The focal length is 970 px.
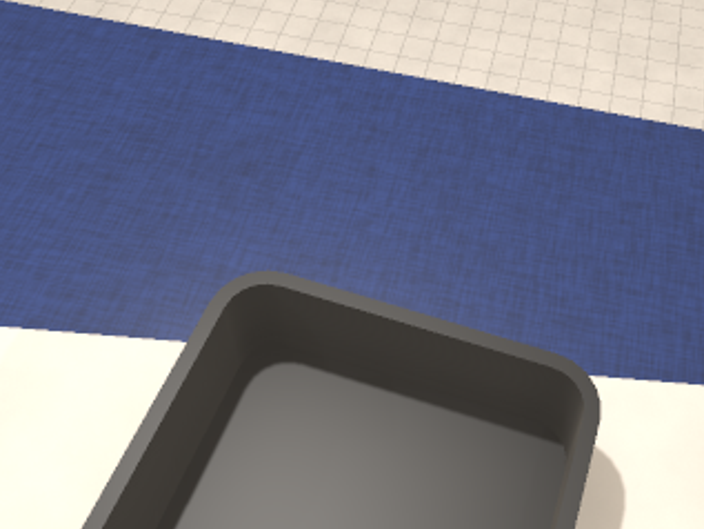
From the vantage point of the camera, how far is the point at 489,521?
44.9 centimetres

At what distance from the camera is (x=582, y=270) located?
0.530 metres

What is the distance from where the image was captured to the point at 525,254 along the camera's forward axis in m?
0.537

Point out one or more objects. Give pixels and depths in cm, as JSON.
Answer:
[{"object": "bin", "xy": [329, 494], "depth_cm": 46.0}]

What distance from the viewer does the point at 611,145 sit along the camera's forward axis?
0.580 metres

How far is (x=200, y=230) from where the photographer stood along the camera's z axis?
555 mm

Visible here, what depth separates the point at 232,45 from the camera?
63.9 centimetres

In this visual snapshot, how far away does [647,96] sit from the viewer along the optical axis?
57.26 inches
